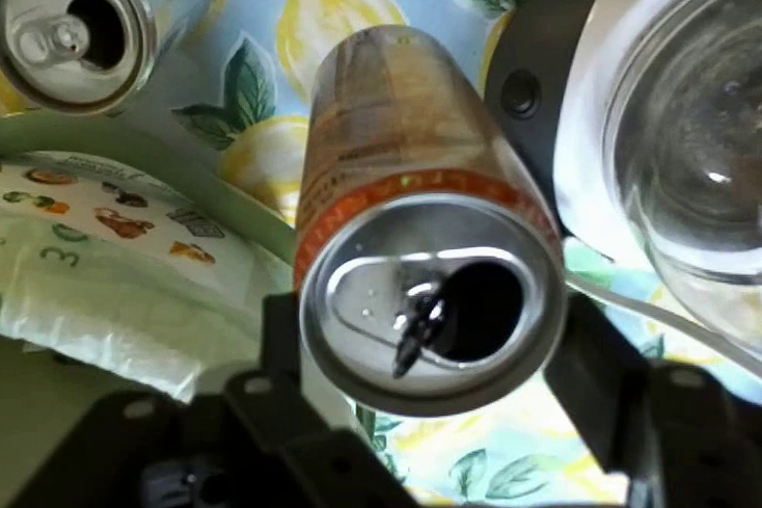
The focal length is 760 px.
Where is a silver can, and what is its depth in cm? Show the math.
Position in the image: (431, 249)
Endpoints: (299, 233), (545, 206)
Apparent size = √((545 - 299)² + (233 - 206)²) = 247 px
True size ≈ 4.8 cm
Depth = focal length · true size / apparent size = 760 · 4.8 / 247 = 14.8 cm
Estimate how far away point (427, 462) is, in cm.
52.6
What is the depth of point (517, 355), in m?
0.155
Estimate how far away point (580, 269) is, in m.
0.437
